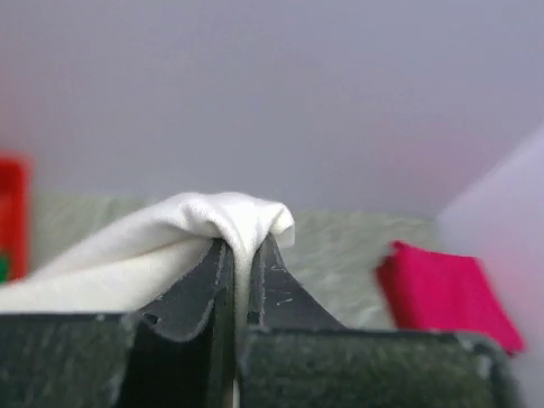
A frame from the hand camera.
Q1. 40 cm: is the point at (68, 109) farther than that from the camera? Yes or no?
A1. Yes

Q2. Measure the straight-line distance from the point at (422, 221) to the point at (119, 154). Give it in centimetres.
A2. approx 71.0 cm

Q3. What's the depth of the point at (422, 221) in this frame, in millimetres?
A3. The point at (422, 221) sits about 1038 mm away.

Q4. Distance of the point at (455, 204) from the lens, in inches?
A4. About 41.2 in from the camera.

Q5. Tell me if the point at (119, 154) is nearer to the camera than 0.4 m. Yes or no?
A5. No

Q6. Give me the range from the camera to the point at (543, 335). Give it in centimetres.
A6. About 87.6 cm.

